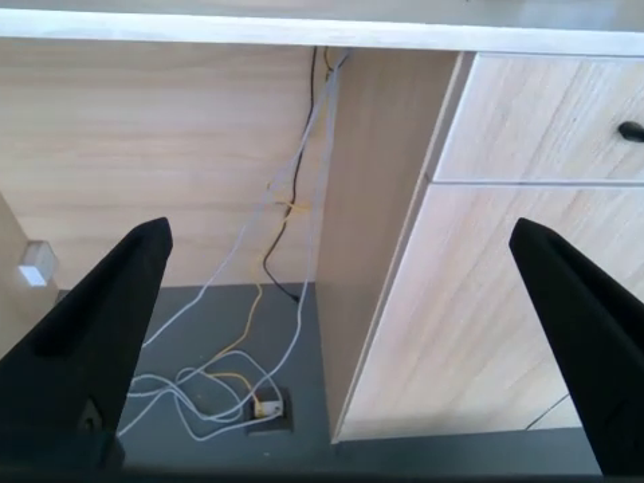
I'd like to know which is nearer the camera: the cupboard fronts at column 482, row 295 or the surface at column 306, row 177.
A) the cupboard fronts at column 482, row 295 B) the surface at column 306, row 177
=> A) the cupboard fronts at column 482, row 295
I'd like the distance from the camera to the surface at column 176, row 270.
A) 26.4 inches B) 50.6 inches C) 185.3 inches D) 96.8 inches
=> B) 50.6 inches
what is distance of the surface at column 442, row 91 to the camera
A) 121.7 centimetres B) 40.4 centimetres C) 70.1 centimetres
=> B) 40.4 centimetres
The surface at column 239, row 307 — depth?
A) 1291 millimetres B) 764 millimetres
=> A) 1291 millimetres
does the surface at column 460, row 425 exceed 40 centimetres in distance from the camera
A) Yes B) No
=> A) Yes
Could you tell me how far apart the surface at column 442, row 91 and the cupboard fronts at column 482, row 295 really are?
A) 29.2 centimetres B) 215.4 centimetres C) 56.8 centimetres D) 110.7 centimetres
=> A) 29.2 centimetres
